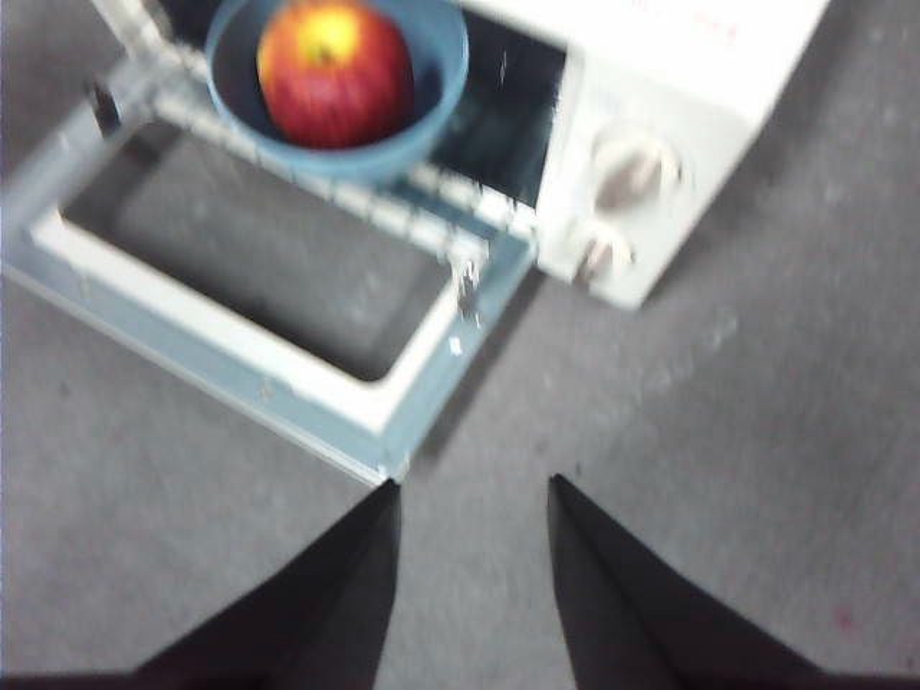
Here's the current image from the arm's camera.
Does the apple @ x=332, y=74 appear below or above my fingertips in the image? In the image, the apple @ x=332, y=74 is above the fingertips.
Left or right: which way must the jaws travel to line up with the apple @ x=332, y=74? Confirmed: left.
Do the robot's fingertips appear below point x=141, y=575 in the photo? No.
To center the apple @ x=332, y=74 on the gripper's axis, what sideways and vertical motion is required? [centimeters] Move 6.3cm left and 7.9cm up.
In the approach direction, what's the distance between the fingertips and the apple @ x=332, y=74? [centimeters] 21.5cm along the approach axis.
